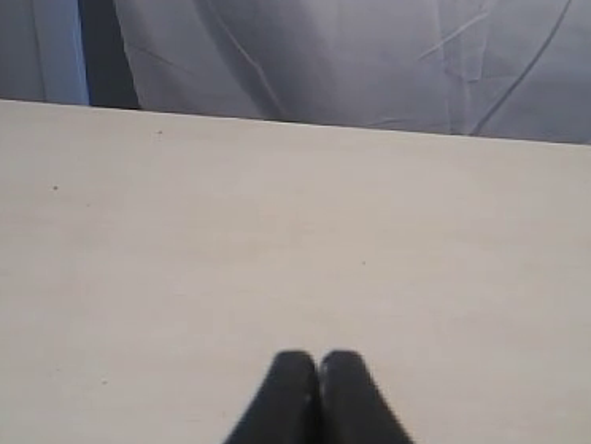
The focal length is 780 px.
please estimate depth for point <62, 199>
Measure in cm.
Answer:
54.2
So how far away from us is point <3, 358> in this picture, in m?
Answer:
0.397
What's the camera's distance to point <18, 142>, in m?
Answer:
0.619
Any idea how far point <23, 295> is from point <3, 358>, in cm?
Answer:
5.4
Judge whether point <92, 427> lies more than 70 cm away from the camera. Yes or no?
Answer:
no
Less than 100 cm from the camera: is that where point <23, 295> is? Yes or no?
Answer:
yes
